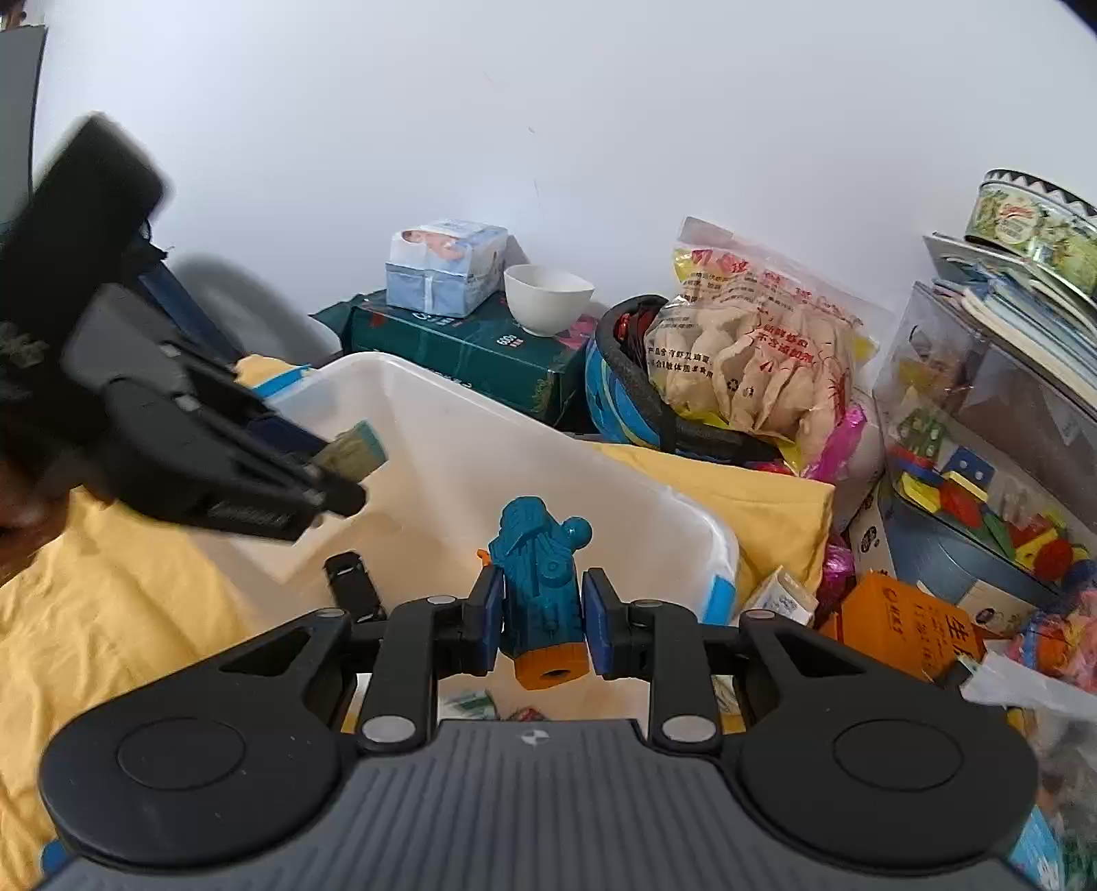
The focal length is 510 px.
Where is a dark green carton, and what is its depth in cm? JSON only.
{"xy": [535, 375], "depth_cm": 51.0}
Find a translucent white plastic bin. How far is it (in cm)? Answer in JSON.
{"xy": [463, 453], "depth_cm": 33.3}
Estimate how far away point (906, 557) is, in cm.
40.8
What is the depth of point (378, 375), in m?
0.331
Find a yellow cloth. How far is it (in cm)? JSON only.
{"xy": [158, 589], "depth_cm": 28.2}
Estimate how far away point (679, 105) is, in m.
0.476
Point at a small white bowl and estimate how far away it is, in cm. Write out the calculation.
Pixel: (546, 298)
Endpoints: (505, 292), (583, 311)
Apparent size = sqrt((583 - 505)**2 + (311 - 292)**2) = 80 px
Actual size ~ 8.7 cm
Depth = focal length * actual size / apparent size = 510 * 8.7 / 80 = 55.5 cm
